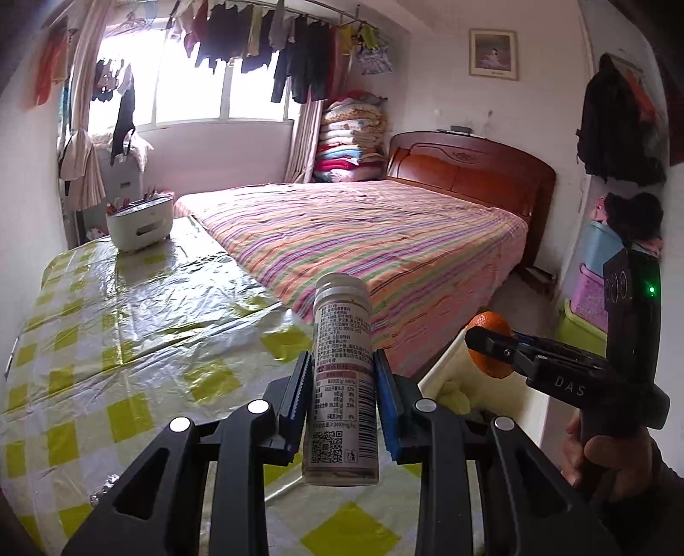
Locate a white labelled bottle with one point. 342,385
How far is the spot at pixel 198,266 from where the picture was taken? Roughly 19.7 inches from the viewpoint.
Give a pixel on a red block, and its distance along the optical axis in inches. I can't spot any red block.
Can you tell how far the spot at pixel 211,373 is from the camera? The spot at pixel 211,373 sits about 10.5 inches away.
